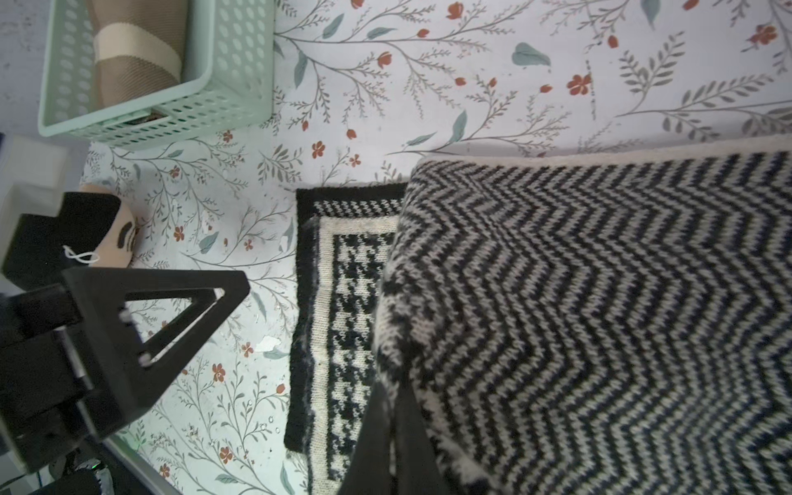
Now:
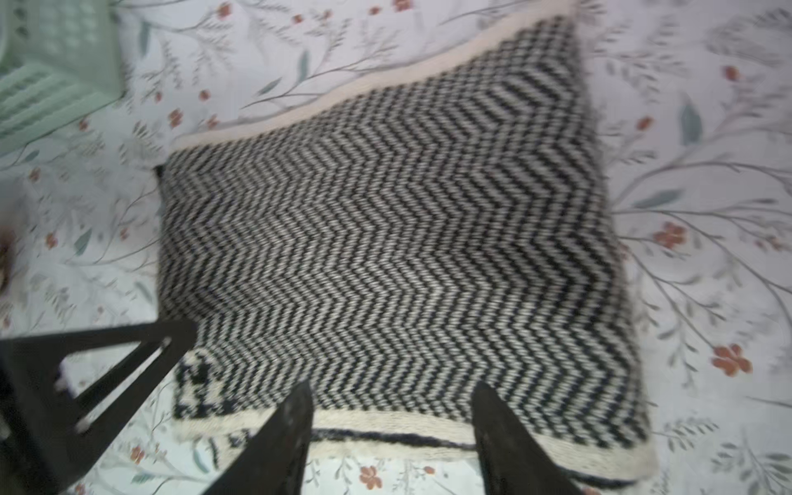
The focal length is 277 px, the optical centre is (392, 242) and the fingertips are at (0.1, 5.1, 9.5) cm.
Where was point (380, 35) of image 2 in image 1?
[548, 114]
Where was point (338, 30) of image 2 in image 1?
[502, 100]
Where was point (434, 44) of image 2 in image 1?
[609, 134]
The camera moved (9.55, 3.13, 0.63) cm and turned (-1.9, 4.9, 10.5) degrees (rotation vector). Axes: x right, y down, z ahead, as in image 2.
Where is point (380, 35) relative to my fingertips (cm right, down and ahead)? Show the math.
Same point in image 1: (548, 114)
Lens distortion: small
Corrected for the turn = (548, 114) rotated by (1.9, -4.9, -10.5) degrees = (495, 84)
Disparity in x = 495 - 380 = 115 px
Pixels from centre = 495 - 392 = 103 px
Depth = (focal length · move right - pixels from centre · move ahead) / disparity = (277 · 9.55 - 103 · 0.63) / 115 = (2645.35 - 64.89) / 115 = 2580.46 / 115 = 22.4 cm
Right of the camera ≈ -1.0 cm
Down from the camera ≈ -15.6 cm
Offset = (right, down, depth) - fingertips = (-1.0, -15.6, 22.4) - (0.1, 5.1, 9.5) = (-1.1, -20.7, 12.9) cm
Between the fingers? no
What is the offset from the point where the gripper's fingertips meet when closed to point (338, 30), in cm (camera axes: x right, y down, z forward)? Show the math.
Same point in image 1: (502, 100)
Lens distortion: small
Corrected for the turn = (502, 100) rotated by (1.9, -4.9, -10.5) degrees = (449, 77)
Disparity in x = 449 - 338 = 111 px
Pixels from centre = 449 - 392 = 57 px
Depth = (focal length · move right - pixels from centre · move ahead) / disparity = (277 · 9.55 - 57 · 0.63) / 111 = (2645.35 - 35.91) / 111 = 2609.44 / 111 = 23.5 cm
Right of the camera ≈ -4.6 cm
Down from the camera ≈ -16.8 cm
Offset = (right, down, depth) - fingertips = (-4.6, -16.8, 23.5) - (0.1, 5.1, 9.5) = (-4.7, -21.9, 14.0) cm
Between the fingers? no
